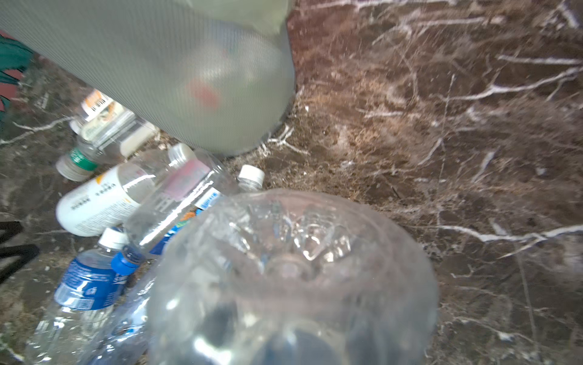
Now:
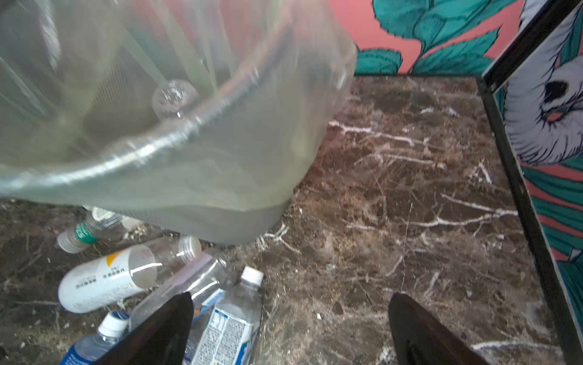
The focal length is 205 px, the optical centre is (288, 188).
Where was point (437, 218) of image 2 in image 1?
[491, 86]
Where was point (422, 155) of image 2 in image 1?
[468, 14]
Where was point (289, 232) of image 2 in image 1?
[294, 133]
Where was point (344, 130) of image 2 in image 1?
[358, 6]
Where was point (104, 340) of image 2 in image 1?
[109, 252]
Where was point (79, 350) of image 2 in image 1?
[82, 261]
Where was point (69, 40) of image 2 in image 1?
out of view
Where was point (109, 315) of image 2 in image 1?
[108, 228]
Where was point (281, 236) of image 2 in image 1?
[284, 140]
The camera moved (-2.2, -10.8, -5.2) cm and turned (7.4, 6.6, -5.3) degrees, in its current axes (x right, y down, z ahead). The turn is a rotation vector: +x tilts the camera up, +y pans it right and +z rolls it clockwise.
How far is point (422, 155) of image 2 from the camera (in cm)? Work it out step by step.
Match in image 1: (468, 14)
Lens distortion: small, but non-square pixels can throw off triangulation
Estimated depth ≈ 39.5 cm
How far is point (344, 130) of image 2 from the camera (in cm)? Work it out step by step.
Match in image 1: (358, 6)
Lens distortion: small, but non-square pixels can throw off triangulation
Estimated depth ≈ 43.3 cm
